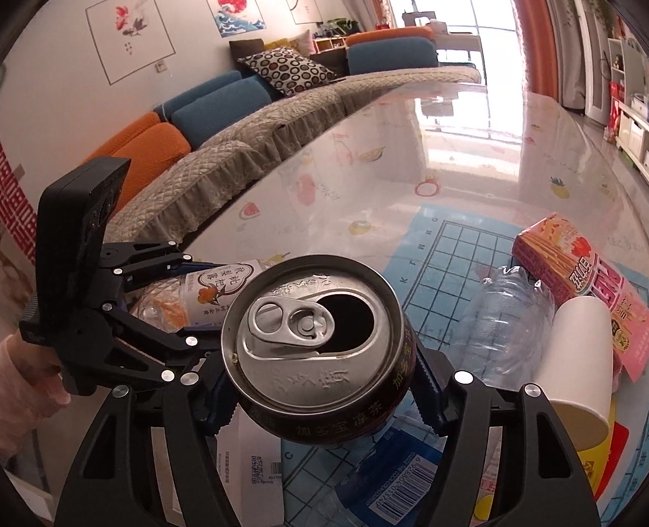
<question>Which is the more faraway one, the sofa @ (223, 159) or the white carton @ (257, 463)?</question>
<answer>the sofa</answer>
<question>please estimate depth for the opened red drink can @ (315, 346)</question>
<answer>approx. 7.6 centimeters</answer>
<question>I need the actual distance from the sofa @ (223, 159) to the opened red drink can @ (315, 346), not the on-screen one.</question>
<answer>approx. 102.4 centimeters</answer>
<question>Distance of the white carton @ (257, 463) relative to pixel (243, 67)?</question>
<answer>approx. 241.3 centimeters</answer>
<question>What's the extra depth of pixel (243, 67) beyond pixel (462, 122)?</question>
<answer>approx. 117.1 centimeters</answer>
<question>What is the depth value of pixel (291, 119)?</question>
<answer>approx. 110.1 centimeters</answer>
